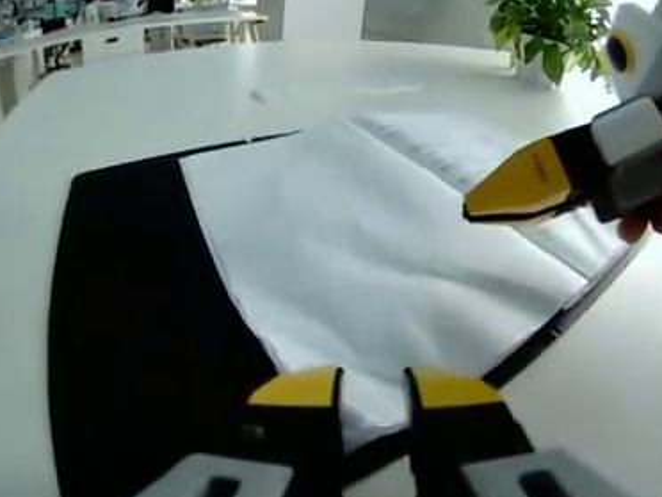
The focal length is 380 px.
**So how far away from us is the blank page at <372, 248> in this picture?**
23.1 cm

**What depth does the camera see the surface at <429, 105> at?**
51.3 cm

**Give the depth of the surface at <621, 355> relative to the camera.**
16.2 cm

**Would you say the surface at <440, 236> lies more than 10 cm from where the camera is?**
Yes

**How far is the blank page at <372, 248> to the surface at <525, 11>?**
84.0 cm

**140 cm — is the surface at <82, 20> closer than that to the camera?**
No

